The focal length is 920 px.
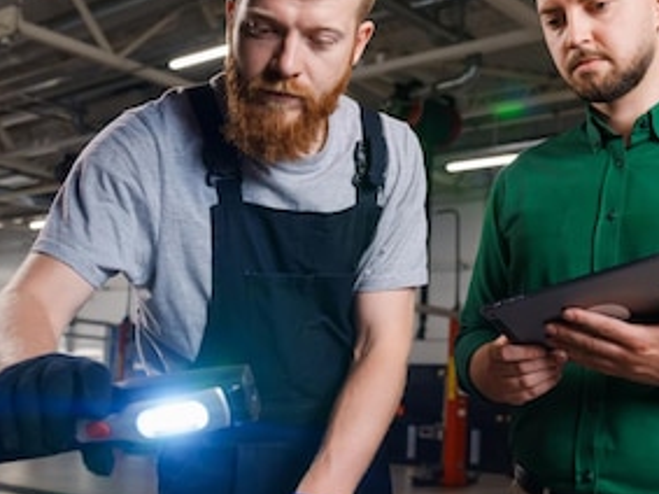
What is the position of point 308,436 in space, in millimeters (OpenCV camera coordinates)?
(-31, 278, 1345)

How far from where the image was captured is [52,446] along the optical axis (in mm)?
911

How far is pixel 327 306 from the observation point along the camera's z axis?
1387 millimetres

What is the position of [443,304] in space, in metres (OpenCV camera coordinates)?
(1.93, 0.97, 15.58)

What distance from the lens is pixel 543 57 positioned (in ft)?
35.3

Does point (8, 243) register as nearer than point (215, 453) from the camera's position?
No

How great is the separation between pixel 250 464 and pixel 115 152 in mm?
497

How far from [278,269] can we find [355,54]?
0.34m

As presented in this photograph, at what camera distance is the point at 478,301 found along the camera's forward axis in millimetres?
1606

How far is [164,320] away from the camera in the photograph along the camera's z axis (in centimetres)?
136

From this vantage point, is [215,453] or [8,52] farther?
[8,52]

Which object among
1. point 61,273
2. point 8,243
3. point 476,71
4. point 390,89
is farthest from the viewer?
point 8,243

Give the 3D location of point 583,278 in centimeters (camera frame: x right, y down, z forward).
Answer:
(31, 4, 113)

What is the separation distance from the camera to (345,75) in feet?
4.45

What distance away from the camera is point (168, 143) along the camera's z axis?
54.8 inches

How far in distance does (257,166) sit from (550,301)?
49 cm

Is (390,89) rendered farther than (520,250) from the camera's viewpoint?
Yes

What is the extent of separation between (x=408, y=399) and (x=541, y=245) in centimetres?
1236

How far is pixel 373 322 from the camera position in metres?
1.42

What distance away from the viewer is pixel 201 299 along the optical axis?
53.3 inches

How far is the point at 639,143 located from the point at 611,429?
17.6 inches

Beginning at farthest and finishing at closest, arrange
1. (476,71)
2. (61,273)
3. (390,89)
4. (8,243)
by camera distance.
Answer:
(8,243), (390,89), (476,71), (61,273)

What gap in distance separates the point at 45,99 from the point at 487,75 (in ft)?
19.6
